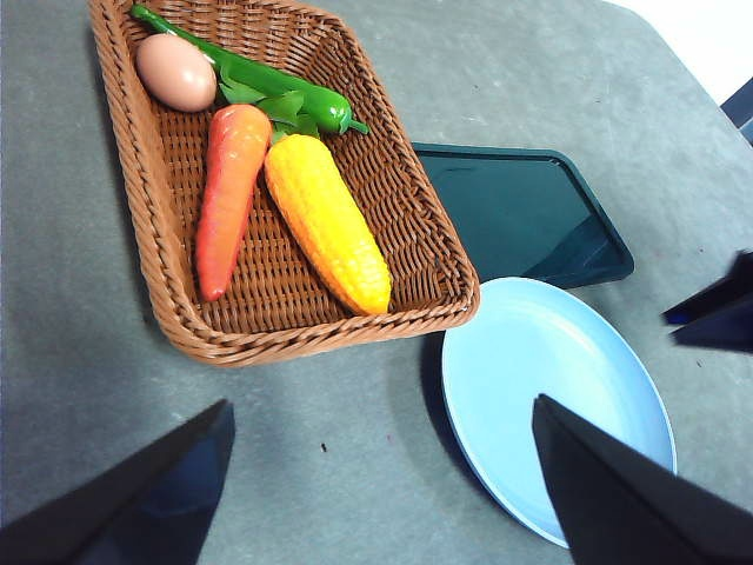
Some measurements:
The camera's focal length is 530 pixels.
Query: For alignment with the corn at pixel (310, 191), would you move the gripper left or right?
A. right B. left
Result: B
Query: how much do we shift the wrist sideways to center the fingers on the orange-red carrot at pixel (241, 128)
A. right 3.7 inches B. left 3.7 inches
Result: B
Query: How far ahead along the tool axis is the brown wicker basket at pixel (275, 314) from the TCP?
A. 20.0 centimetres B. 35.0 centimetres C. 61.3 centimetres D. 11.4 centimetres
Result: A
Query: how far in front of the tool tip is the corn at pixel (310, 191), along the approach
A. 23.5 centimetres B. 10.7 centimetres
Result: A
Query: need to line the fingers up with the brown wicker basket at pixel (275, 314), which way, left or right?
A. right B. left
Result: B
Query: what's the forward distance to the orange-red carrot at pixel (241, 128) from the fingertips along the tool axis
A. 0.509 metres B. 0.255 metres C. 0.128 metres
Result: B
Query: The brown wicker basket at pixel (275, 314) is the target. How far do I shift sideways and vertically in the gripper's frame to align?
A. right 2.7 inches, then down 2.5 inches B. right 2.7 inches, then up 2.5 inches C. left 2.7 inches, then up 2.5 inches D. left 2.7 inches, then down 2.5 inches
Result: D
